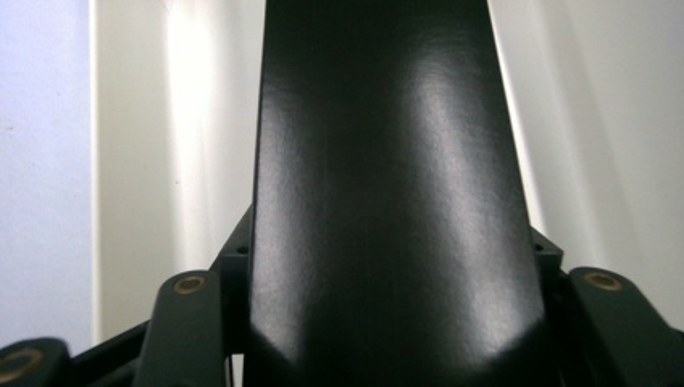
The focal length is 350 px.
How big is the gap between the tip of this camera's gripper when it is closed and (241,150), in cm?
7.2

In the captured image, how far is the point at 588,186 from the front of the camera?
16.1 cm

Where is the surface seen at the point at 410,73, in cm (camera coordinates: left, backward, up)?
(-1.5, -7.8, 2.7)

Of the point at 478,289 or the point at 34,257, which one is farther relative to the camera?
the point at 34,257

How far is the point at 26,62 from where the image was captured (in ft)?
0.501

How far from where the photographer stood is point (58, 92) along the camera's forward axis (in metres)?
0.152

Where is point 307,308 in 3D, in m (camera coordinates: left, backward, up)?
(0.006, -0.063, -0.021)

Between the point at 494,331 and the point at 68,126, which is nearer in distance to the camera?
the point at 494,331

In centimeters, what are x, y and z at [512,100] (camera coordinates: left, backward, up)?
(-8.2, -16.9, 4.5)

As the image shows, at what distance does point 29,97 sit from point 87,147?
3.4cm

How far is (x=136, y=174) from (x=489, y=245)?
0.428 feet

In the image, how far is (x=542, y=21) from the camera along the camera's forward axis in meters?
0.174

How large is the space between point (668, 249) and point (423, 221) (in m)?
0.161

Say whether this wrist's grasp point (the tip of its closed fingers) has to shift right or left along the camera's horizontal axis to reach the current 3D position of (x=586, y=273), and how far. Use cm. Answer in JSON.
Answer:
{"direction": "right", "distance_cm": 3.9}

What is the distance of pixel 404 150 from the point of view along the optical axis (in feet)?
0.239

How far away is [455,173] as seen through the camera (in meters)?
0.072

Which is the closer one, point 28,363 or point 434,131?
point 28,363

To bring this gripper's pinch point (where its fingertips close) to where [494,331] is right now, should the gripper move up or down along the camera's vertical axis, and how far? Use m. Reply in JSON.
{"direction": "down", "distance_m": 0.018}

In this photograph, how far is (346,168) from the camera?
0.072 metres

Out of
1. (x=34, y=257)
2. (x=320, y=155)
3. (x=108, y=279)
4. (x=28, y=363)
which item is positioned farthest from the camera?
(x=34, y=257)

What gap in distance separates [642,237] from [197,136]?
0.205 m

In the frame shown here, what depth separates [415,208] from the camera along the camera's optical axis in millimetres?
70

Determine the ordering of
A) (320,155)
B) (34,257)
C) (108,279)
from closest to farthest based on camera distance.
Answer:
1. (320,155)
2. (108,279)
3. (34,257)

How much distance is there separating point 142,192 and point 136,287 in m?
0.037

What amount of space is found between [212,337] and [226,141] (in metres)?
0.115

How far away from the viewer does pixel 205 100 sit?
156 millimetres

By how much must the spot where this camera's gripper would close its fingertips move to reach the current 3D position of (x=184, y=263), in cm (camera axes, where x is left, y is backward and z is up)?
(7.3, -3.1, -2.2)
